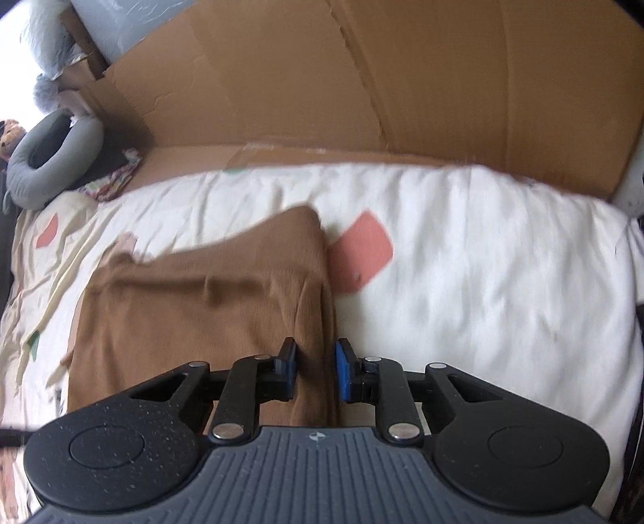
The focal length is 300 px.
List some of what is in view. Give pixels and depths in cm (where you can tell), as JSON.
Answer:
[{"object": "cardboard sheet", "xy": [362, 81], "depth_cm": 22.5}, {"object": "grey ring cushion", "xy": [52, 161]}]

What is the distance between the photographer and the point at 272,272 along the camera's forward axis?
0.176 metres

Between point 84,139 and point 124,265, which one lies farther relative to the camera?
point 84,139

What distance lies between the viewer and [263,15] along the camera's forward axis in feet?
0.675

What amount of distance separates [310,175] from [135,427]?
0.275 m

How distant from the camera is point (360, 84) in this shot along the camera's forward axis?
0.755 feet

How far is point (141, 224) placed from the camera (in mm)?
343

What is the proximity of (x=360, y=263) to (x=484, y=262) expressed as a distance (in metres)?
0.087

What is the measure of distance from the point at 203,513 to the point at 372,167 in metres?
0.272

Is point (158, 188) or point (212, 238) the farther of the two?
point (158, 188)

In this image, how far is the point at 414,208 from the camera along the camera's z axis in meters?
0.217

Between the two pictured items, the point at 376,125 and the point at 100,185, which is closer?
the point at 376,125

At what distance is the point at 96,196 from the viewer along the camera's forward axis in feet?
1.528

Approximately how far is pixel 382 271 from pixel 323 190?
0.107m

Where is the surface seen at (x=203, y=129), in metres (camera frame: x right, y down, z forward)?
(-0.189, -0.235, 0.435)

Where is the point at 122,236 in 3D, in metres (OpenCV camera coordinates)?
(-0.267, -0.045, 0.345)

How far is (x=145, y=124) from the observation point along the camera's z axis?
0.510 m

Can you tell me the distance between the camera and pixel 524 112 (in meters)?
0.162
